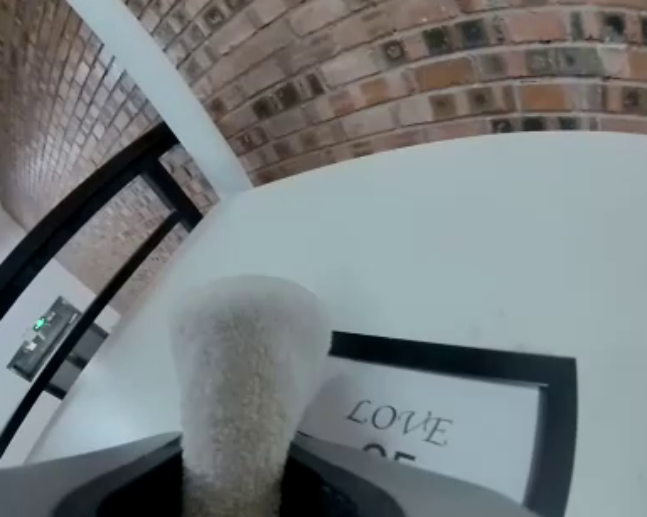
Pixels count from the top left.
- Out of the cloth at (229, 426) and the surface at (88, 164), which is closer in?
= cloth at (229, 426)
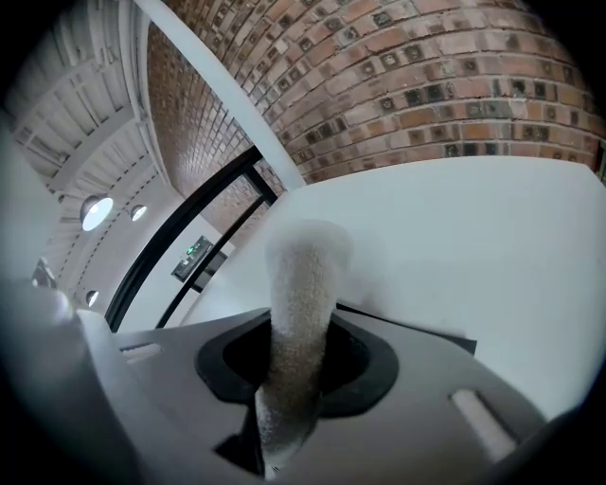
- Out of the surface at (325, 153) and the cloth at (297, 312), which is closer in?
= cloth at (297, 312)
